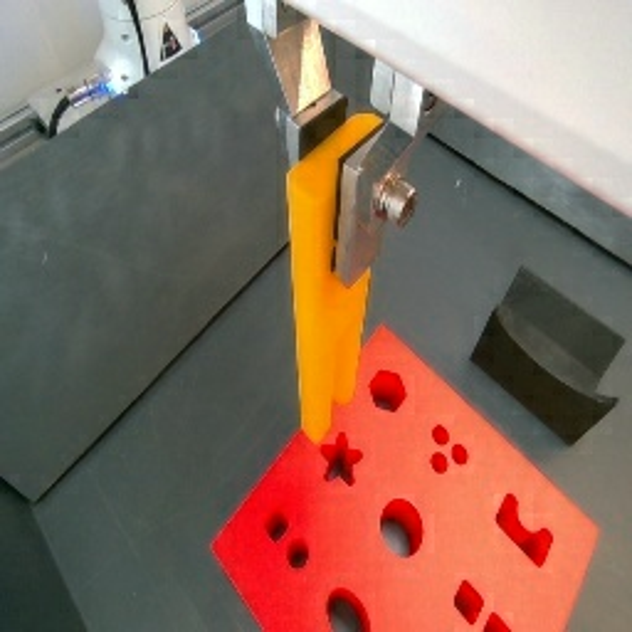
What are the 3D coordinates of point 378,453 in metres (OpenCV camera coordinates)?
(0.063, 0.091, 0.348)

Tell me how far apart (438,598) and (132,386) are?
33.5 centimetres

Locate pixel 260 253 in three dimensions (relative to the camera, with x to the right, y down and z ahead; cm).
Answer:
(-6.2, -6.3, 49.9)

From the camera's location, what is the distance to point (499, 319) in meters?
0.39

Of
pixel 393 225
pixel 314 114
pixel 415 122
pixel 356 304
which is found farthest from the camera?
pixel 393 225

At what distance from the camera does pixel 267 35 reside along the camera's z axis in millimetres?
116

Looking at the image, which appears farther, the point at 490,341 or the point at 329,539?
the point at 490,341

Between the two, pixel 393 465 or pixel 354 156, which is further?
pixel 393 465

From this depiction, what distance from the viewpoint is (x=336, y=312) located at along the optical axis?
0.572 ft

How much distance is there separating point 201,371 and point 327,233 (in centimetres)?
34.1

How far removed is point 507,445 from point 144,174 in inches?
16.34

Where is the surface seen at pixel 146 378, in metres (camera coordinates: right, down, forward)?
(-0.180, 0.050, 0.428)

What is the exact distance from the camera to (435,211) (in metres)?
0.55

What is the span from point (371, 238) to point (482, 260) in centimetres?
42.7

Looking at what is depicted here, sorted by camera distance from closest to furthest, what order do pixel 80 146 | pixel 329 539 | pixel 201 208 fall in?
pixel 329 539, pixel 80 146, pixel 201 208

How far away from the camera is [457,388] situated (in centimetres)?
42.9

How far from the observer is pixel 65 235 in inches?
14.62

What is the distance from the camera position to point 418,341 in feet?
1.50

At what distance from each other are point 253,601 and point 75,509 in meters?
0.20

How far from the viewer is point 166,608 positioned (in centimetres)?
34.0

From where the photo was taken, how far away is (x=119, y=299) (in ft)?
1.34

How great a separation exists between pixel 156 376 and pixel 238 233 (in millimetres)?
160

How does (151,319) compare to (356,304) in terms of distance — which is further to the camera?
(151,319)
